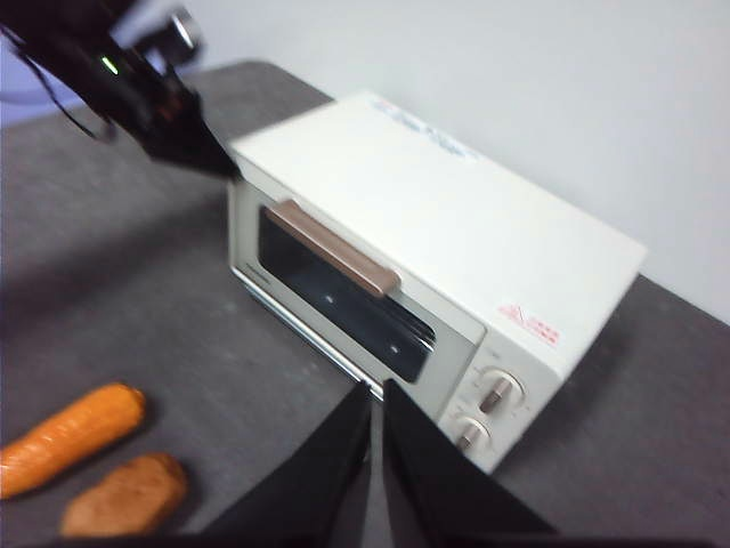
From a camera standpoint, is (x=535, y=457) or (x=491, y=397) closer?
(x=491, y=397)

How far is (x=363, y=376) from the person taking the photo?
1.758ft

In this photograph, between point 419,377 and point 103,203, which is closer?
point 419,377

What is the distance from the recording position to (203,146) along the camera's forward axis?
0.459 metres

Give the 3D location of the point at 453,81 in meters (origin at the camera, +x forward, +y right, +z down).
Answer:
(0.819, 0.126, -0.303)

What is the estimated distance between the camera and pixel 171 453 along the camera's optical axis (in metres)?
0.471

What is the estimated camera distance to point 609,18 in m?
0.645

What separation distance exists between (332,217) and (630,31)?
1.568 feet

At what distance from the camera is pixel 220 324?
579 millimetres

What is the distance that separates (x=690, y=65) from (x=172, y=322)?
0.674 meters

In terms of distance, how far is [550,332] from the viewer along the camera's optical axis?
385 millimetres

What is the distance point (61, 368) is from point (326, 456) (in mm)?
521

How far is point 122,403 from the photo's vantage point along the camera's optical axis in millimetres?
460

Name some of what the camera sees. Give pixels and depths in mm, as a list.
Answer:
- oven (455, 216): 463 mm

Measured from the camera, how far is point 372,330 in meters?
0.490

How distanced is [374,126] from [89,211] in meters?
0.389

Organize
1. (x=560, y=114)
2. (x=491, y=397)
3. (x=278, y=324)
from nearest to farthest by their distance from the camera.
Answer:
(x=491, y=397) < (x=278, y=324) < (x=560, y=114)

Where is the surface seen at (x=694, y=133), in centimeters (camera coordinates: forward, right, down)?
(65.0, 40.2, -17.5)
